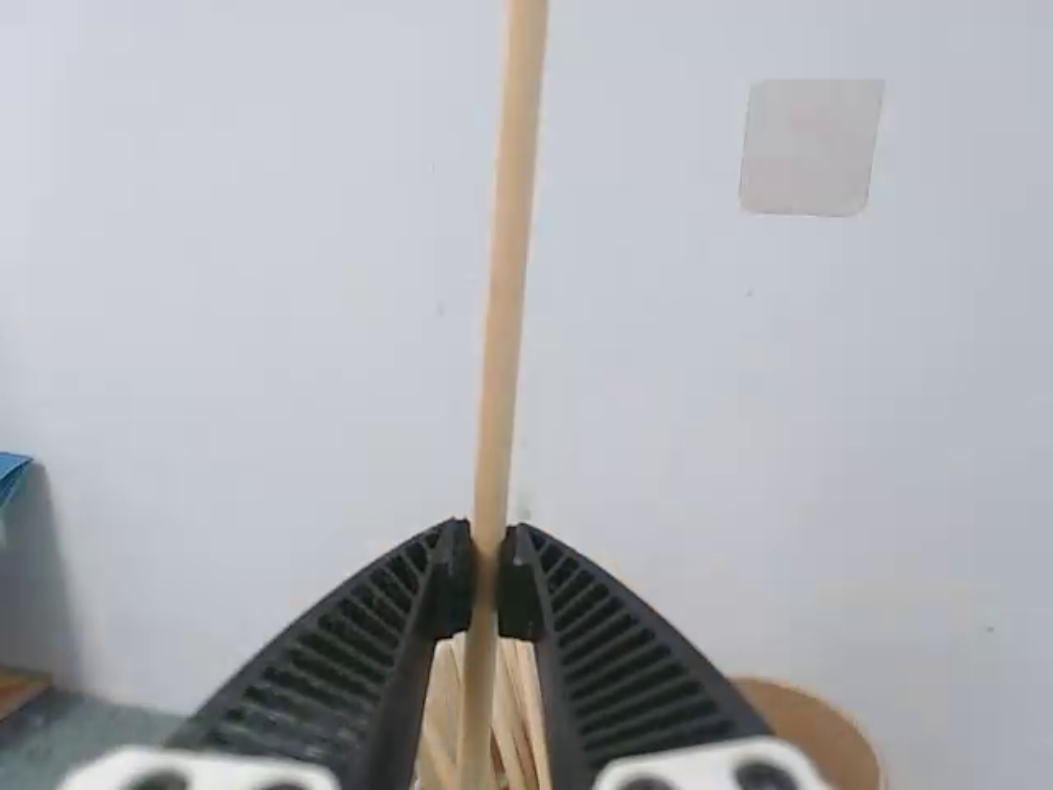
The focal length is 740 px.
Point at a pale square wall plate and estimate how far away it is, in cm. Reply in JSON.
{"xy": [810, 148], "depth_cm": 33.3}
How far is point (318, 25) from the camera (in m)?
0.38
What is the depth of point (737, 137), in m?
0.34
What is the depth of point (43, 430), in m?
0.51
